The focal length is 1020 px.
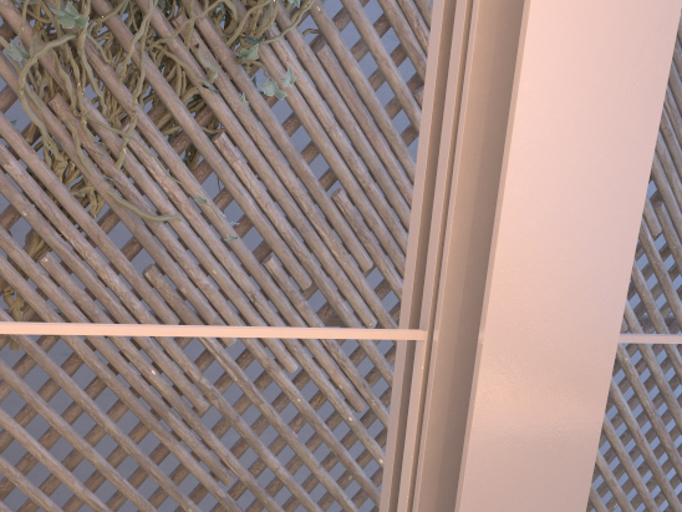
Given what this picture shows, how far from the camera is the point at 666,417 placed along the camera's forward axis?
3488 millimetres

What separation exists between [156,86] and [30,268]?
47 cm

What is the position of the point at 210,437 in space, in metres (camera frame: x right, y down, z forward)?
(-0.32, 0.43, 2.55)

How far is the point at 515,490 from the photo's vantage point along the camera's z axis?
38.9 inches

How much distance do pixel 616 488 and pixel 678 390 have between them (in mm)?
1805

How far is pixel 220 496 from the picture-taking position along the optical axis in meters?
2.58

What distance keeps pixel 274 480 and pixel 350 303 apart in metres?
0.50

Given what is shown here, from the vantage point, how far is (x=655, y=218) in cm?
325

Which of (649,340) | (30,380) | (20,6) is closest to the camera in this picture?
(649,340)

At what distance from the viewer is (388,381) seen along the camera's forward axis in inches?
111

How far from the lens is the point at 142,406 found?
246 centimetres

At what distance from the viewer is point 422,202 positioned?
3.52 ft

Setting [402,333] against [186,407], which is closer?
[402,333]

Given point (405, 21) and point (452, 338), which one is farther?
point (405, 21)

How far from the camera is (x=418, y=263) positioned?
42.4 inches

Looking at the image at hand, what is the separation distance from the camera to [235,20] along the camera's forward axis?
8.17 feet

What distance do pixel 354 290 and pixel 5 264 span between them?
88cm

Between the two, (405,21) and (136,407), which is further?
(405,21)

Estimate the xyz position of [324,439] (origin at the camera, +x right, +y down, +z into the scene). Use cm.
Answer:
(-4, 46, 274)

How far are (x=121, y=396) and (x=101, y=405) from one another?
4.81 feet

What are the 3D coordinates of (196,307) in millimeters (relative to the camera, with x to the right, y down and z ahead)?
(-340, 115, 2520)

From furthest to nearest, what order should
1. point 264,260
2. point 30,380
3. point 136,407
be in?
point 30,380 > point 264,260 > point 136,407

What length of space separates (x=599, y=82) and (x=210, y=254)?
1642mm
